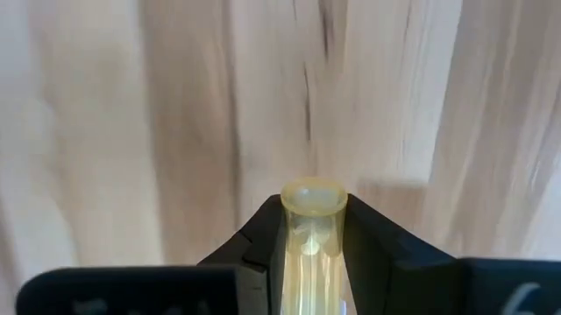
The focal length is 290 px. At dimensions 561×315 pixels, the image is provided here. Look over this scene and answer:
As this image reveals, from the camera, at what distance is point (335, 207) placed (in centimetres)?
11.4

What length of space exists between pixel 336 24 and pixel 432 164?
0.076 metres

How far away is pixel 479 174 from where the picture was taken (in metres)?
0.130

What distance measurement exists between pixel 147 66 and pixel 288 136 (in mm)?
70

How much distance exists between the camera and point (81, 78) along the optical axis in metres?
0.128

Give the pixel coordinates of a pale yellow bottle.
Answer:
(313, 249)

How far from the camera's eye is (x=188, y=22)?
118 millimetres

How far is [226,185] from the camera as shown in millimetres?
140

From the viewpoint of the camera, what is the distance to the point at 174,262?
0.510ft

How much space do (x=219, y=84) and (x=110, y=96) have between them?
0.052 m

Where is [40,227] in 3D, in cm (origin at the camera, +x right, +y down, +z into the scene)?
(-13.4, 3.8, 15.4)

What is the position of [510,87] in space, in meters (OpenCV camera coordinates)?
(0.094, -0.030, 0.118)

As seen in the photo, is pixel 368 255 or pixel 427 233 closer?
pixel 368 255

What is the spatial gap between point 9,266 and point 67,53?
131 millimetres

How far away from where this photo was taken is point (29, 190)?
5.79 inches

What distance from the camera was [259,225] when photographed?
3.08 inches

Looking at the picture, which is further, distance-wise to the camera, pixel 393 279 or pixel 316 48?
pixel 316 48

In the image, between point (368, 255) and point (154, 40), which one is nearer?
point (368, 255)
